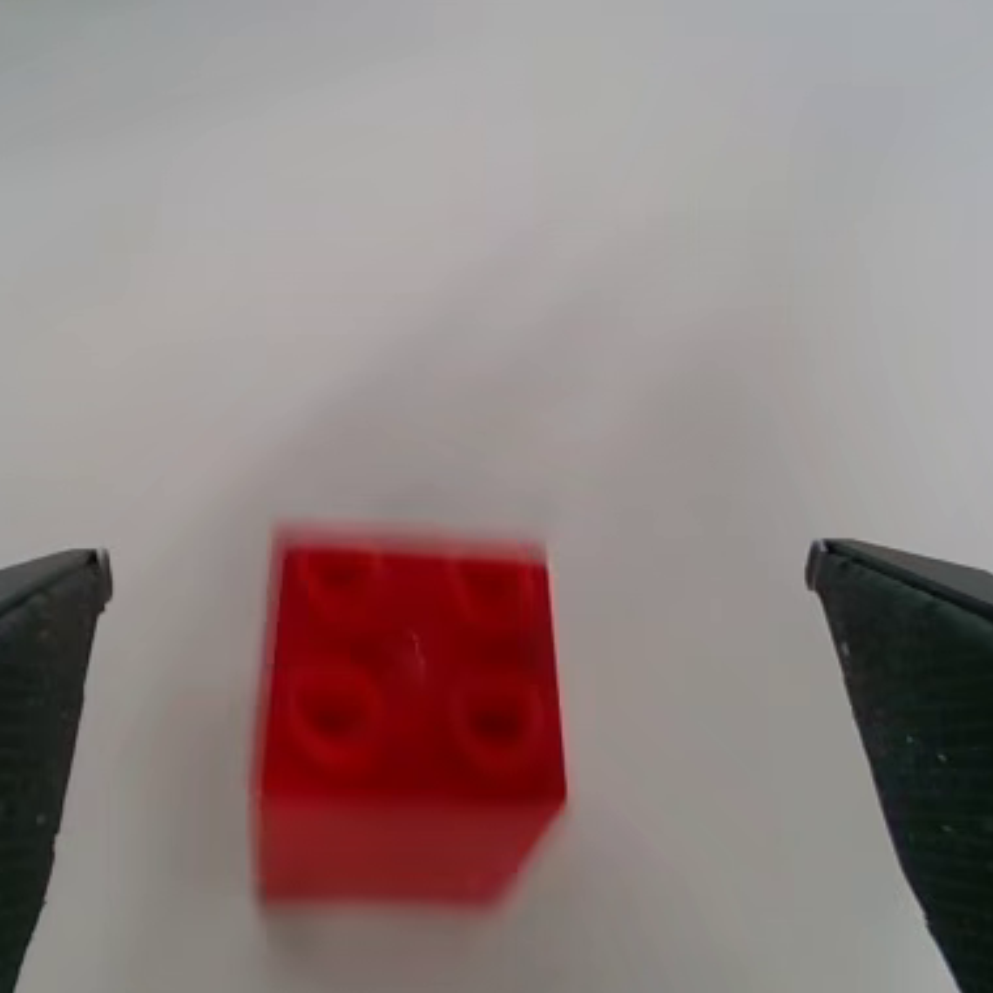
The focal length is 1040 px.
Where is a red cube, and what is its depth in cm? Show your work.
Position in the image: (408, 772)
Opposite edges: (260, 716), (558, 720)
Size in the image = √((558 − 260)² + (720 − 716)²) = 298 px
Actual size ≈ 3.2 cm
Distance = focal length × actual size ÷ size in the image = 1040 × 3.2 ÷ 298 = 11.2 cm
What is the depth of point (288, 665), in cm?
11.4
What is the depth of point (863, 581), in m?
0.094
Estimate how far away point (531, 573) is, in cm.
12.2
